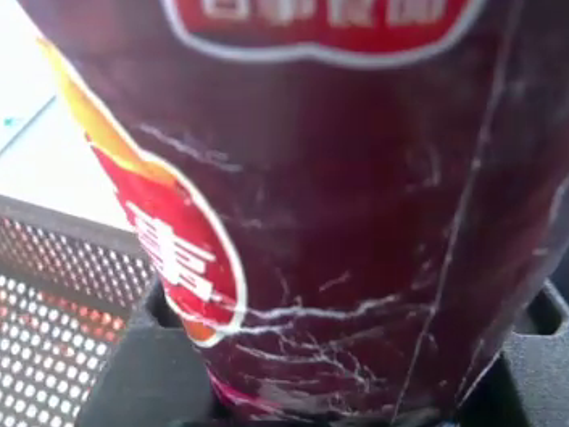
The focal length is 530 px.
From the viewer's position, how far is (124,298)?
1.265ft

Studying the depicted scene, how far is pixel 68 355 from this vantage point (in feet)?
1.294

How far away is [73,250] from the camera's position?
37.9 cm

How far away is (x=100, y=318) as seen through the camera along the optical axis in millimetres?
410

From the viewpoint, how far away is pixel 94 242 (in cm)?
36.2

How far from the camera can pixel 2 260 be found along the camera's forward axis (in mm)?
430

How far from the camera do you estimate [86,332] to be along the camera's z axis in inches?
15.91

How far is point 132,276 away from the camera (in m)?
0.362

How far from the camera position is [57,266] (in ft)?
1.308
